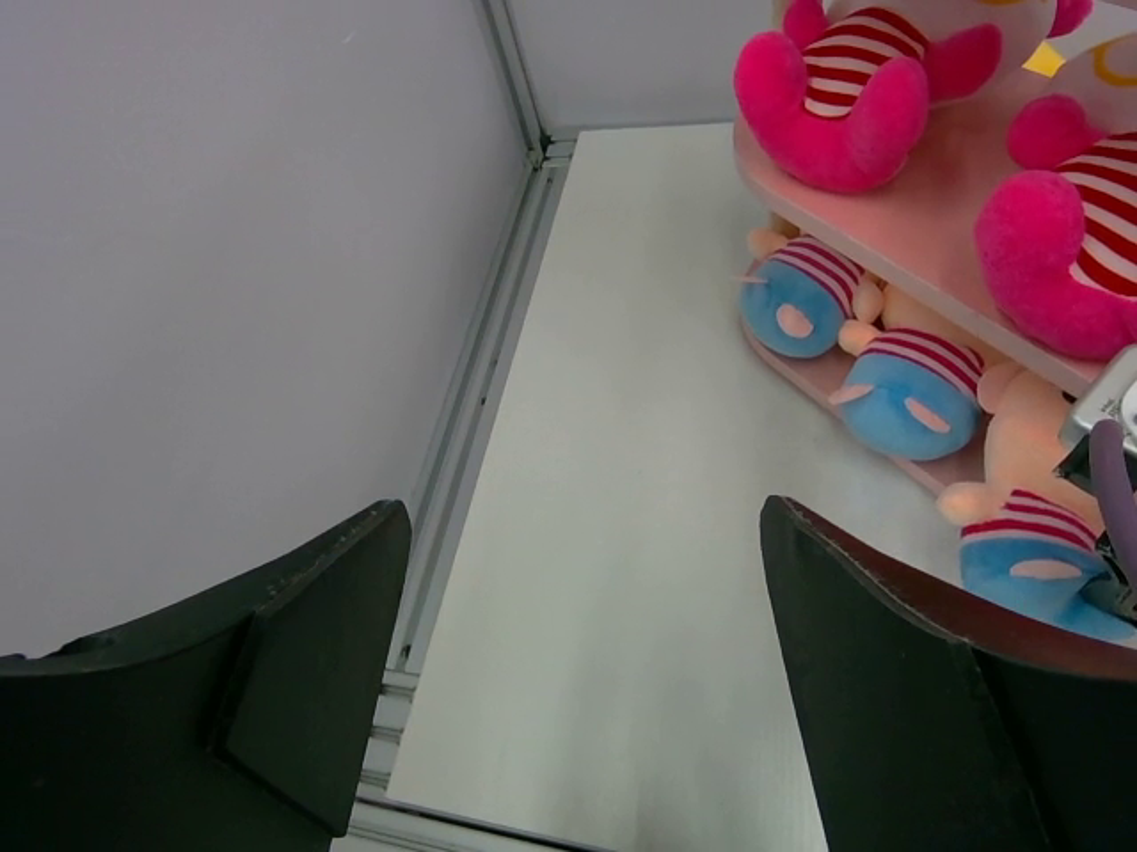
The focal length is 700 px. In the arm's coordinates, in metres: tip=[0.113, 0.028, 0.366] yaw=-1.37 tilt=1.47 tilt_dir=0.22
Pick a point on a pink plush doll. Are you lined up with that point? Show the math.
Pink plush doll: at (1056, 231)
Spot straight below the gripper: (699, 768)
Offset right in the picture ≈ 0.175 m
Offset up in the picture ≈ 0.151 m
Picture right, in the arm's axes = (cos(yaw), sin(yaw)) = (cos(-1.37), sin(-1.37)) = (0.199, -0.980)
Picture up, in the arm's axes = (-sin(yaw), cos(yaw)) = (0.980, 0.199)
Move = offset right × picture right + offset up × picture up = 0.175 × (0.199, -0.980) + 0.151 × (0.980, 0.199) = (0.183, -0.141) m
New position = tip + move = (0.113, 0.028) + (0.183, -0.141) = (0.296, -0.113) m
Length of the move = √(0.183² + (-0.141)²) = 0.231 m
Lined up (within 0.02 m)? 0.231 ≥ 0.02, so no
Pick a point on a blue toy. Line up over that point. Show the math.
Blue toy: at (906, 400)
Spot straight below the gripper: (699, 768)
Offset right in the picture ≈ 0.156 m
Offset up in the picture ≈ 0.194 m
Picture right, in the arm's axes = (cos(yaw), sin(yaw)) = (cos(-1.37), sin(-1.37)) = (0.199, -0.980)
Picture up, in the arm's axes = (-sin(yaw), cos(yaw)) = (0.980, 0.199)
Move = offset right × picture right + offset up × picture up = 0.156 × (0.199, -0.980) + 0.194 × (0.980, 0.199) = (0.221, -0.114) m
New position = tip + move = (0.113, 0.028) + (0.221, -0.114) = (0.334, -0.086) m
Length of the move = √(0.221² + (-0.114)²) = 0.249 m
Lined up already (within 0.02 m)? 0.249 ≥ 0.02, so no
